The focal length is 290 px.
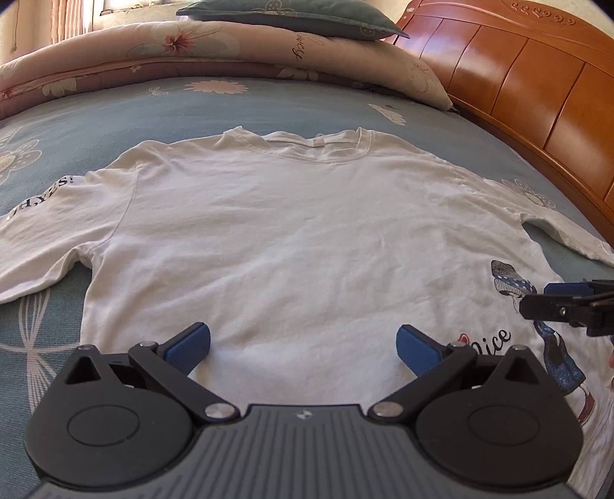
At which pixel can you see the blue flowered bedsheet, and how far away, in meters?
(268,104), 0.471 meters

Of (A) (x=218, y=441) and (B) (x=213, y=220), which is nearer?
(A) (x=218, y=441)

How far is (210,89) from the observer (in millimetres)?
516

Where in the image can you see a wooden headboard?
(528, 88)

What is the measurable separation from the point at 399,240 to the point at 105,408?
0.229 metres

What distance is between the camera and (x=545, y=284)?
0.229 meters

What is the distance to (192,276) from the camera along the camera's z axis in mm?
171

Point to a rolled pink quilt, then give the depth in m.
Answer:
(215, 50), 0.579 m

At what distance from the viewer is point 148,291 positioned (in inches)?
6.03

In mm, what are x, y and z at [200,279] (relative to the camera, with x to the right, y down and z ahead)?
(-65, 13, 171)

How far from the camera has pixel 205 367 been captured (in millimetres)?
131

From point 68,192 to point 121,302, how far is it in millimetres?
156

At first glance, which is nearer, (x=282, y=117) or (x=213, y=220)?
(x=213, y=220)

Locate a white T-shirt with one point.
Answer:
(291,230)

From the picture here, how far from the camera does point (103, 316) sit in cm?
13.0

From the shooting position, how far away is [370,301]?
18.1cm

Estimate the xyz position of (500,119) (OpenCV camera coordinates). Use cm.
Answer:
(69.0, -48.9, 73.6)

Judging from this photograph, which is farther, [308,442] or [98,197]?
[98,197]

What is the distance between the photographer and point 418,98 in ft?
2.640

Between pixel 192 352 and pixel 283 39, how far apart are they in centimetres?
80.3

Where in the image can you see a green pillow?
(299, 16)

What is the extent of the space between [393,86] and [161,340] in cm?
94.8
